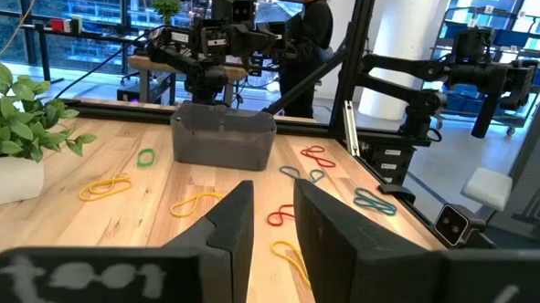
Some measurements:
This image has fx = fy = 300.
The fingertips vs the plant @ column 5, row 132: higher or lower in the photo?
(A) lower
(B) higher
A
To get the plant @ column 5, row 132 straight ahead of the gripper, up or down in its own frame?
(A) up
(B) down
B
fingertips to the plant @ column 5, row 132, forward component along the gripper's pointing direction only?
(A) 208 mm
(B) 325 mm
A
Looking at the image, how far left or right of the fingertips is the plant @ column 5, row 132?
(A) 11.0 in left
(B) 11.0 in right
A
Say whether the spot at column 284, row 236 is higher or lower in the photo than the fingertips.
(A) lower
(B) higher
A
